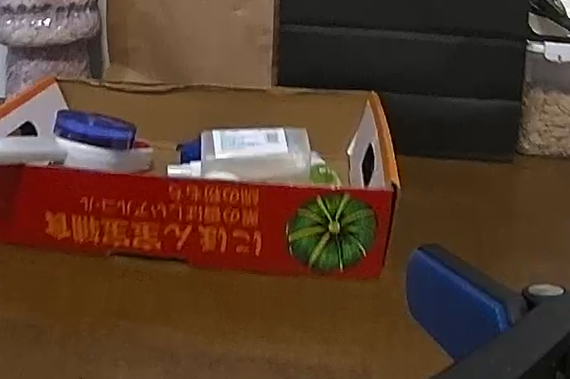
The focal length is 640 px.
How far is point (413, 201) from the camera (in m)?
0.523
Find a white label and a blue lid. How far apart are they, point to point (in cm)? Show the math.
White label: at (229, 142), depth ≈ 48.5 cm
Blue lid: at (100, 130), depth ≈ 48.8 cm
Gap in the image plane ≈ 9.9 cm
Depth gap = 48.8 − 48.5 = 0.3 cm
Straight-line distance = √(gap in the image plane² + depth gap²) = √(9.9² + 0.3²) = 9.9 cm
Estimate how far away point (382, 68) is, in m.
0.618
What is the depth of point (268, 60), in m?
0.677
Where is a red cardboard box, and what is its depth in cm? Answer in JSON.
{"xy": [209, 223], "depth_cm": 41.5}
